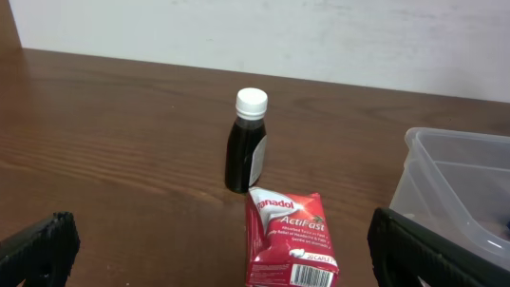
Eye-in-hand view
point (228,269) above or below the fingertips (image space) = below
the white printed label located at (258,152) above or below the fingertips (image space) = above
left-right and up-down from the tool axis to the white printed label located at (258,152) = 45 mm to the right, 103 mm down
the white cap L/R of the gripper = right
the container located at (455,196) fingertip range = 206 mm
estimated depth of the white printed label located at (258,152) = 321 mm
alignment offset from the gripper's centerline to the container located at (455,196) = 167 mm to the right, 71 mm down
